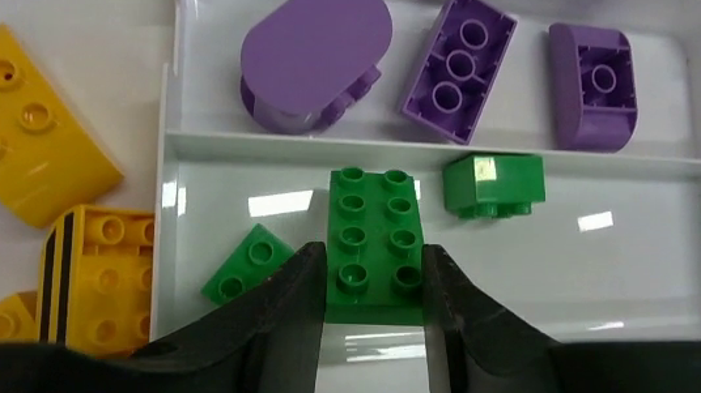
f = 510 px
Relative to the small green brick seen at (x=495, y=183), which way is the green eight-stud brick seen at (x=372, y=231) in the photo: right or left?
Left.

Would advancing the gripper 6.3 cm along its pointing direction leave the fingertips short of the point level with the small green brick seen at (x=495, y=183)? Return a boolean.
False

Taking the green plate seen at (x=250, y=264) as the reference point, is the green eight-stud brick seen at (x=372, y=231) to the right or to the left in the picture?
Right.

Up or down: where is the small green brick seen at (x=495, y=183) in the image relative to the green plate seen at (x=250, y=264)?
Up.

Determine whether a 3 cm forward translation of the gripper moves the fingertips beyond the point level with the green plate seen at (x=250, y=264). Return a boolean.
True

